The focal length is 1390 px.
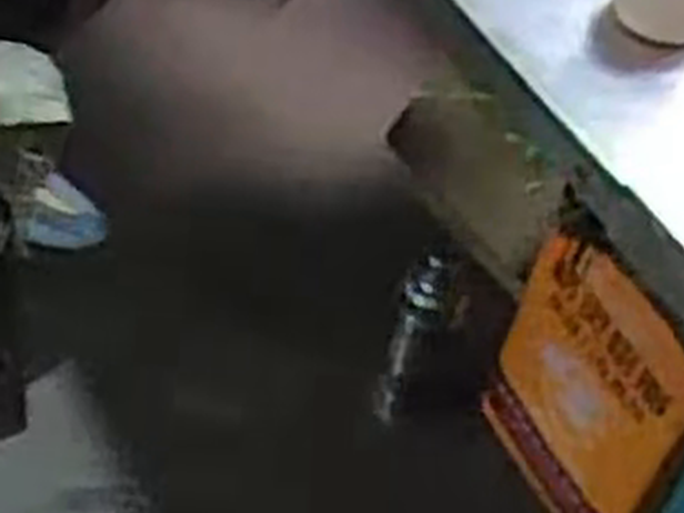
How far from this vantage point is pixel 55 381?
1.46m

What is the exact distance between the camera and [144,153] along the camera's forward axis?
151.7 centimetres

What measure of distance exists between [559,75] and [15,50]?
0.47 metres

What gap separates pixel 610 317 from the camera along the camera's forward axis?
1296 mm

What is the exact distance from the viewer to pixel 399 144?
63.91 inches

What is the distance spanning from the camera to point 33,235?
1.28m

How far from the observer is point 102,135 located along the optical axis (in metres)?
1.47

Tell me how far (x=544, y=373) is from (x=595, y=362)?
0.08 metres

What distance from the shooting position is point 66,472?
141.5cm

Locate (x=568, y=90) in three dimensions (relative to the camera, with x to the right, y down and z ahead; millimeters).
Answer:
(142, -105, 890)

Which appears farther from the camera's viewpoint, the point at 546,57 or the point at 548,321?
the point at 548,321

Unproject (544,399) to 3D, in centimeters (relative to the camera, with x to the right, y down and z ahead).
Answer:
(20.1, 14.2, 143.4)

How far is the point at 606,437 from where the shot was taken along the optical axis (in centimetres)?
138.0

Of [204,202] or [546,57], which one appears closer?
[546,57]

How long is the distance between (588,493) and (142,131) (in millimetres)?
593

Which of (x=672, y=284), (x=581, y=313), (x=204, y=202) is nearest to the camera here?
(x=672, y=284)

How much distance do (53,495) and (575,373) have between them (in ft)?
1.75

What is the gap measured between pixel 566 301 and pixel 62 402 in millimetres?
523

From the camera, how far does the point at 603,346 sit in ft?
4.34

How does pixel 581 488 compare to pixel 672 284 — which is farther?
pixel 581 488

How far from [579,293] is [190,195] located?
0.47 metres

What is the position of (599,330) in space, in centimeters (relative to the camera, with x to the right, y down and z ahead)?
(23.7, 6.7, 132.8)

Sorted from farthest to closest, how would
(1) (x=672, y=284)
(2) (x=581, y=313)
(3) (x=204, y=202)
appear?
(3) (x=204, y=202) → (2) (x=581, y=313) → (1) (x=672, y=284)
